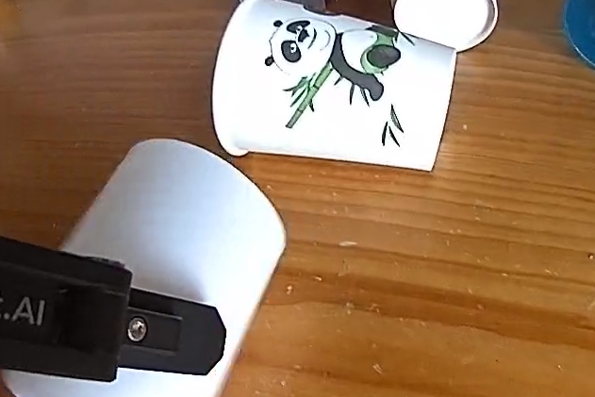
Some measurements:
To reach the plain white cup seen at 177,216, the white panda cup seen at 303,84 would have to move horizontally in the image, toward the left.
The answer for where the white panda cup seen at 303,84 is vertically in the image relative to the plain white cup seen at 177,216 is up.
